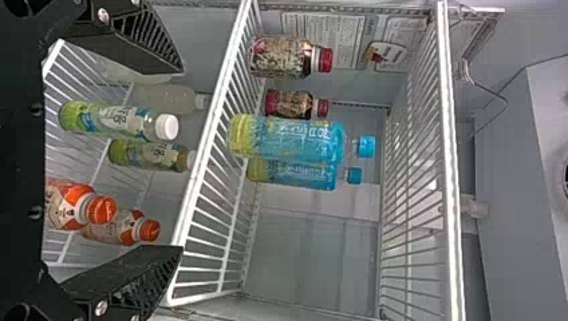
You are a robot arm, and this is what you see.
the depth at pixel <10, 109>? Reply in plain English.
Roughly 7.2 centimetres.
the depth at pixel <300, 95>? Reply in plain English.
Roughly 58.0 centimetres.
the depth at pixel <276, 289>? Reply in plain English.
Roughly 60.2 centimetres.
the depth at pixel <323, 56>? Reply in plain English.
Roughly 44.9 centimetres.
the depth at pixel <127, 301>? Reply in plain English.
Roughly 12.7 centimetres.
